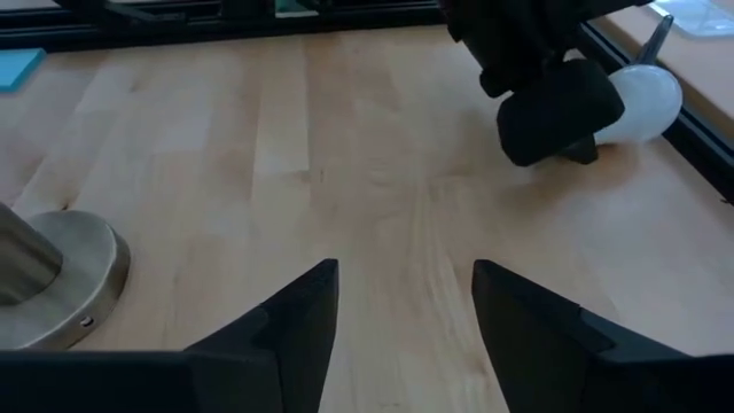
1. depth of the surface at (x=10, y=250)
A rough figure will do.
~19 centimeters
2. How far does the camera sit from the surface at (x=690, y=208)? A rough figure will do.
~26 centimeters
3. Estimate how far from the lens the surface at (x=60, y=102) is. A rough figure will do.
~35 centimeters
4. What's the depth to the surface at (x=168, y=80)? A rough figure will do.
~37 centimeters
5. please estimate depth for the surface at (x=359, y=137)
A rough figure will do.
~31 centimeters
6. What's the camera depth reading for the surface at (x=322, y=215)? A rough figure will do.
~26 centimeters
